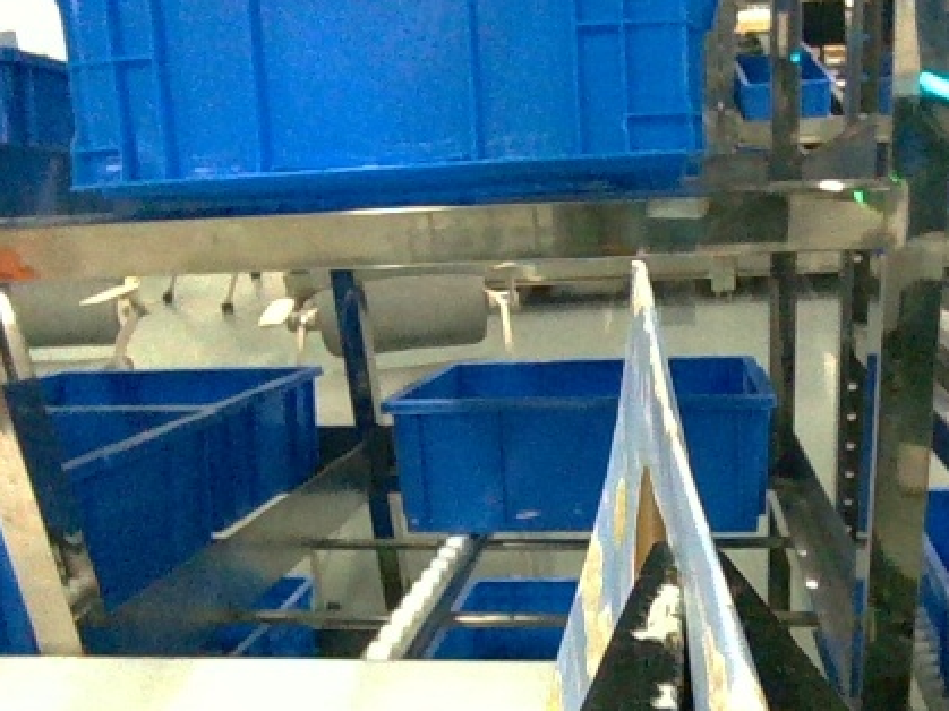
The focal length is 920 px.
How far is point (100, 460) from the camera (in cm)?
86.7
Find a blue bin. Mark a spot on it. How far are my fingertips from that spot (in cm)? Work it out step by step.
Where the fingertips would meet: pixel (679, 573), depth ≈ 10.0 cm
Blue bin: pixel (515, 50), depth ≈ 54.6 cm
Forward = object depth - fingertip depth = 54.6 - 10.0 = 44.6 cm
Right of the fingertips ≈ -5.9 cm
Down from the fingertips ≈ -21.3 cm
Total distance = √(forward² + right² + down²) = √(44.6² + (-5.9)² + (-21.3)²) = 49.8 cm
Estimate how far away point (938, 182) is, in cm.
53.9
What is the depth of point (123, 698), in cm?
67.2
